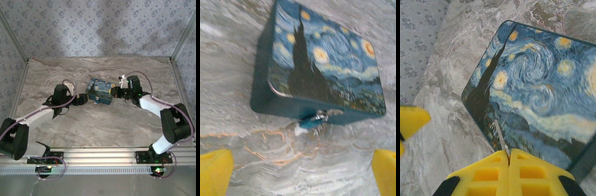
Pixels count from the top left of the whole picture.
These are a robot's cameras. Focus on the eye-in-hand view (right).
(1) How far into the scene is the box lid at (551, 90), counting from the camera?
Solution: 13.3 centimetres.
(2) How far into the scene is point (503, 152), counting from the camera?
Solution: 8.6 centimetres.
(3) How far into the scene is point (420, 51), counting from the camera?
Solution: 67.2 centimetres.
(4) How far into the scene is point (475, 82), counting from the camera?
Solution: 21.8 centimetres.
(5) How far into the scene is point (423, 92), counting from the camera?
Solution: 58.2 centimetres.
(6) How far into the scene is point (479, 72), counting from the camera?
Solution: 21.9 centimetres.
